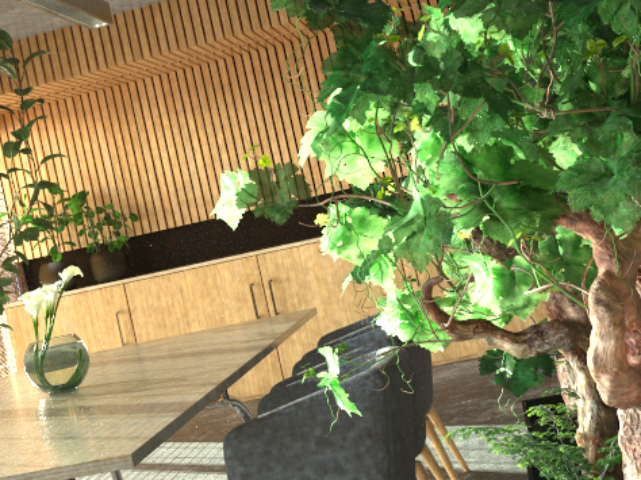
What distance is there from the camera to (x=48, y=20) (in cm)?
965

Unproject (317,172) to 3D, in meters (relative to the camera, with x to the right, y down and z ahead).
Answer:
(-0.04, -0.62, 10.98)

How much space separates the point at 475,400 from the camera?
27.2ft

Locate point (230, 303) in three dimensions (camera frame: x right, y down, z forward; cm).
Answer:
(-79, 56, 1053)

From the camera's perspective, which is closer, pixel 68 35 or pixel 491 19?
pixel 491 19

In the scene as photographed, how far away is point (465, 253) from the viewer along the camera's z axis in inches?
96.8

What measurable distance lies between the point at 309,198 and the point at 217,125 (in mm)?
9618

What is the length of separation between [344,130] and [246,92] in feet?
31.2

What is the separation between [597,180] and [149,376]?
4.04 m

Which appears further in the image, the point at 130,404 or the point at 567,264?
the point at 130,404

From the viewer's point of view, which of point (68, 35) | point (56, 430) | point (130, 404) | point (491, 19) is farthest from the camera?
point (68, 35)

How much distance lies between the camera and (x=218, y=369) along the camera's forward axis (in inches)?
193

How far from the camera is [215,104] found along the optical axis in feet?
36.3

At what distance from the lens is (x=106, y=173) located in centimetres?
1130

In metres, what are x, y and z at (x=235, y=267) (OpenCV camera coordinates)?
(-0.74, 0.24, 10.50)

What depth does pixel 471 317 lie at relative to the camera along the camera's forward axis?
2475 mm

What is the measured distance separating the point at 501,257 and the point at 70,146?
9.36 metres

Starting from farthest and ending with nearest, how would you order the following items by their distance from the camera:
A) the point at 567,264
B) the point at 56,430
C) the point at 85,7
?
the point at 85,7
the point at 56,430
the point at 567,264

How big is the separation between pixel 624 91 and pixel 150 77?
992 cm

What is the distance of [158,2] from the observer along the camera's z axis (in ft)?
32.6

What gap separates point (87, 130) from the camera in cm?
1125

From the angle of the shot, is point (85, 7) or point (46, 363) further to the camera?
point (85, 7)

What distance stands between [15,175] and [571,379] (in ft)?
30.2
